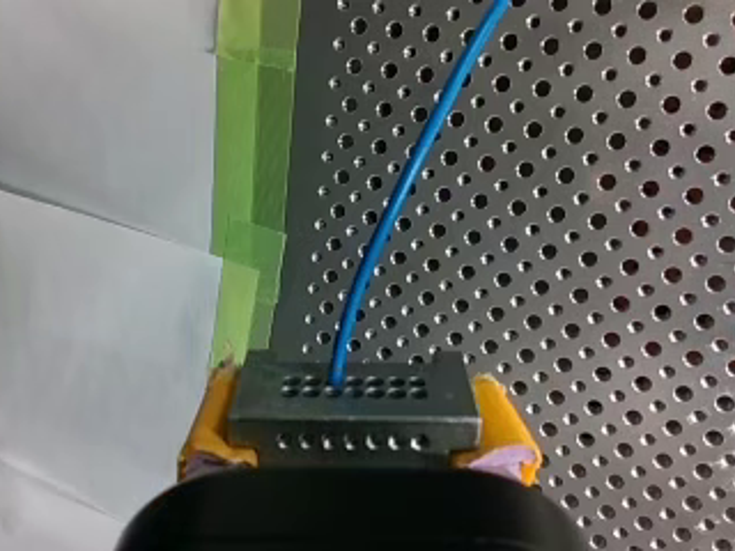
Operator: dist the perforated table seen at (600, 230) to the spot at pixel (104, 235)?
A. 14.8 cm
B. 6.9 cm
C. 31.7 cm
D. 3.2 cm
Robot: C. 31.7 cm
Operator: How far away does the spot at pixel (724, 207) sit from the point where this was shot?
A. 16.7 cm
B. 33.9 cm
C. 8.2 cm
Robot: B. 33.9 cm
Operator: Need depth of the spot at pixel (175, 451) from the camera.
A. 31.4 cm
B. 49.7 cm
Robot: B. 49.7 cm
Operator: quick q: the spot at pixel (359, 88) under 20 cm from the cam?
A. No
B. Yes
Robot: A. No
Operator: Between the spot at pixel (175, 451) and the spot at pixel (196, 377), how far is it?
A. 4.0 cm
B. 6.7 cm
Robot: B. 6.7 cm
Operator: Given the perforated table seen at (600, 230) and the spot at pixel (196, 377), return the one closer to the camera.
A. the perforated table seen at (600, 230)
B. the spot at pixel (196, 377)
Robot: A. the perforated table seen at (600, 230)
Operator: What's the depth of the spot at pixel (515, 242) in this frame?
A. 37.7 cm
B. 127.8 cm
C. 69.4 cm
Robot: A. 37.7 cm
